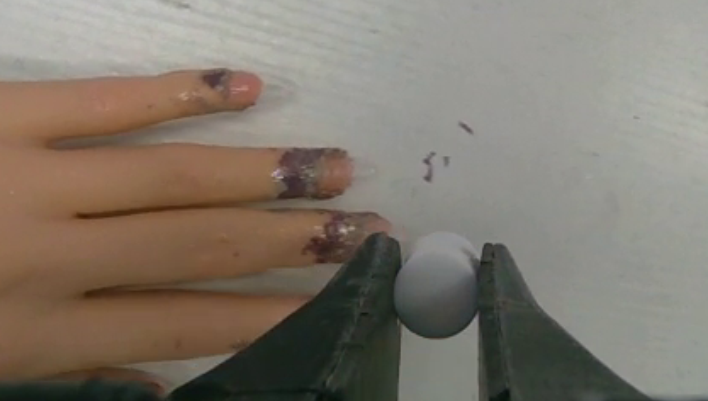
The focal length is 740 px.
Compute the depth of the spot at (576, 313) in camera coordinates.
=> 9.0 inches
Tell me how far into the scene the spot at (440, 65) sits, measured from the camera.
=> 8.5 inches
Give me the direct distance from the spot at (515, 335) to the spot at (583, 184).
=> 5.7 inches
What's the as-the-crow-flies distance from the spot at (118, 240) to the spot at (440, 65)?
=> 3.9 inches
